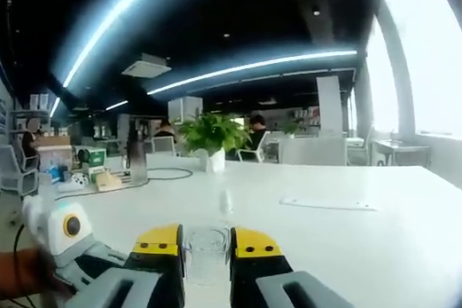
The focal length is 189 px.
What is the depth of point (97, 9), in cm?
183.2
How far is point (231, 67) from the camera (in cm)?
411.1
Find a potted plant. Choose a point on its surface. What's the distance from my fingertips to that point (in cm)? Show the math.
Where the fingertips would meet: at (228, 214), depth: about 12.8 cm
Potted plant: at (211, 137), depth: about 92.1 cm
Forward = object depth - fingertip depth = 92.1 - 12.8 = 79.3 cm
Right of the fingertips: about -1.7 cm
Down from the fingertips: about -6.0 cm
Distance = sqrt(forward^2 + right^2 + down^2) = sqrt(79.3^2 + (-1.7)^2 + (-6.0)^2) = 79.5 cm
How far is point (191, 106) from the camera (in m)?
5.623
